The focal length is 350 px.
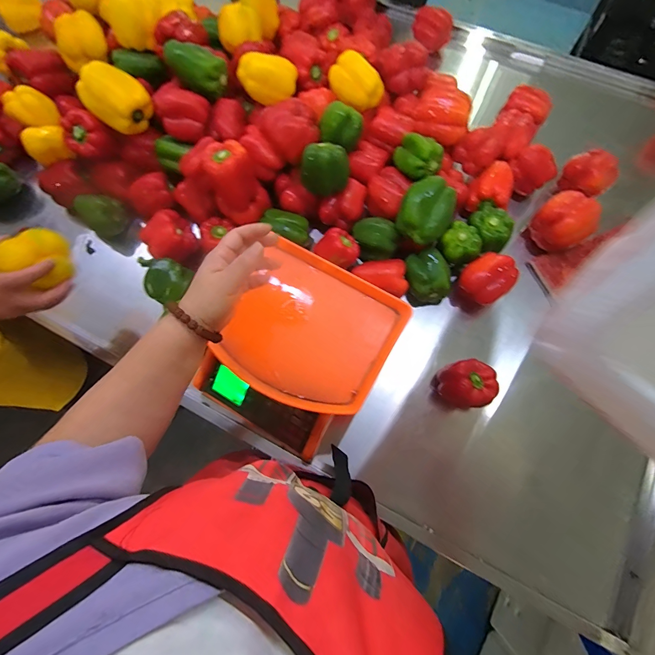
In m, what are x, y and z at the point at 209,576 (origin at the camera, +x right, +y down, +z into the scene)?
(-0.066, 0.138, 0.193)

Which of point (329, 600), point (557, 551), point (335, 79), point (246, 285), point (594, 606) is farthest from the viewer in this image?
point (335, 79)

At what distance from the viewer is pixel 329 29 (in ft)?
2.70

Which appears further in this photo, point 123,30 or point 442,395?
point 123,30

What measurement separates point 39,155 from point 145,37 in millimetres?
310

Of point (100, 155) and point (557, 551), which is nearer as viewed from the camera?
point (557, 551)

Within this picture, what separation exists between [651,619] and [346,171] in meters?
0.97

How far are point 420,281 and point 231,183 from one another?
0.36 metres

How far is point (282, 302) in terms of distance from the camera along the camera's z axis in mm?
532

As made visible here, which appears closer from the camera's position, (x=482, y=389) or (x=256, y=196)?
(x=482, y=389)

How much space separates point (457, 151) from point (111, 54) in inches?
28.03

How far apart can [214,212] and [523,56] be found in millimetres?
841

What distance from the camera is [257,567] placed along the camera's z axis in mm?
207

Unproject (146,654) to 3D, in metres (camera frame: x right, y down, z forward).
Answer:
(-0.083, 0.151, 0.160)

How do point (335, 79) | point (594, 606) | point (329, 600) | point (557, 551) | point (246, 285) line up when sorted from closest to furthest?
point (329, 600)
point (246, 285)
point (594, 606)
point (557, 551)
point (335, 79)

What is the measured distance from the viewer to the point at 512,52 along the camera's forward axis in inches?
33.58

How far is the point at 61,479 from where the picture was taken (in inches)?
10.17

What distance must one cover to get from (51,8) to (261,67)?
62.6 centimetres

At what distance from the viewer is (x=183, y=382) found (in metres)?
0.39

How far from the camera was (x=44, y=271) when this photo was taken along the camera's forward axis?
18.97 inches

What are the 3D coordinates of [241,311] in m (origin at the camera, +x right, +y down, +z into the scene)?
(-0.126, -0.023, 0.512)

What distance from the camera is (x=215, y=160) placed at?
556 millimetres

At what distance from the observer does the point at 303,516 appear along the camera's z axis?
0.26 m
